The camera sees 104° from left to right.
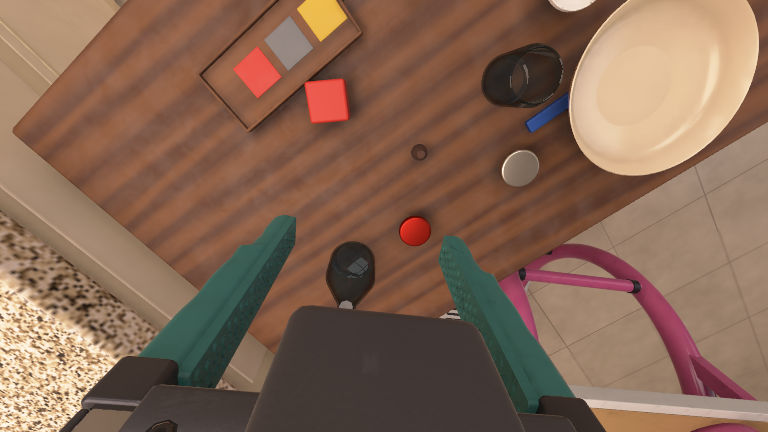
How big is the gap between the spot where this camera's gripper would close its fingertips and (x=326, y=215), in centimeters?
35.7

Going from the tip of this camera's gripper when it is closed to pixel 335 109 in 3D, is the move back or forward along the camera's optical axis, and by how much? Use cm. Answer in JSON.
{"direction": "forward", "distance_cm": 25.1}

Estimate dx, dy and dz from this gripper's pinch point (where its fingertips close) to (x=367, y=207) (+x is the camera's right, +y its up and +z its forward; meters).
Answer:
(-0.020, 0.028, 0.342)

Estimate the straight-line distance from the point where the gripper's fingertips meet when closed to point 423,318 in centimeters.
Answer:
12.0

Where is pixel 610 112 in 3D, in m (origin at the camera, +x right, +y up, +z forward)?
(0.324, 0.148, 0.430)

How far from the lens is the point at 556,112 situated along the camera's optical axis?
452 millimetres

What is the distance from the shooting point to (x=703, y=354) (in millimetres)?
1770

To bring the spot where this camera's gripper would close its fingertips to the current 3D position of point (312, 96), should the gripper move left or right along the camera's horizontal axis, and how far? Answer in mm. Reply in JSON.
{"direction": "left", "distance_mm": 90}

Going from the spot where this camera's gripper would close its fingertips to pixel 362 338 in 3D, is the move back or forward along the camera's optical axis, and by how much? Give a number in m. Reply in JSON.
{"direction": "back", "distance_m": 0.125}

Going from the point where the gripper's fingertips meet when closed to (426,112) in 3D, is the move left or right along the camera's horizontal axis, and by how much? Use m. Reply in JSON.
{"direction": "right", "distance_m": 0.073}

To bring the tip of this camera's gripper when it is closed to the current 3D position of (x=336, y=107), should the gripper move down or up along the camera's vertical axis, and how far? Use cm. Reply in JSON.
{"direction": "up", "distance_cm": 16.4}

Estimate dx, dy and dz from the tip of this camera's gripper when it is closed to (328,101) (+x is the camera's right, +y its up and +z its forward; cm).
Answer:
(-6.9, 17.1, 24.7)

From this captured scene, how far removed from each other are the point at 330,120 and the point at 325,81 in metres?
0.05

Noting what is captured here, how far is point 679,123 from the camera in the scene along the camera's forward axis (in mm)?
429

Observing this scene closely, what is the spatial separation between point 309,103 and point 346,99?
2.02 inches

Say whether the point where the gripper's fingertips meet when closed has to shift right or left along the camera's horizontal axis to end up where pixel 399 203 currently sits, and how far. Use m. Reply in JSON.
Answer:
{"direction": "right", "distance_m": 0.034}

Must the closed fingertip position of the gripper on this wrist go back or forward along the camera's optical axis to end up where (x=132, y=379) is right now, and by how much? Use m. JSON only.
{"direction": "back", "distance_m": 0.106}

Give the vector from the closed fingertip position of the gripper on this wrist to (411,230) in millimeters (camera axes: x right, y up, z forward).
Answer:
(53, -11, 329)

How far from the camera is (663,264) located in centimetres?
153.5

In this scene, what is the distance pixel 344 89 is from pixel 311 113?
0.186 ft
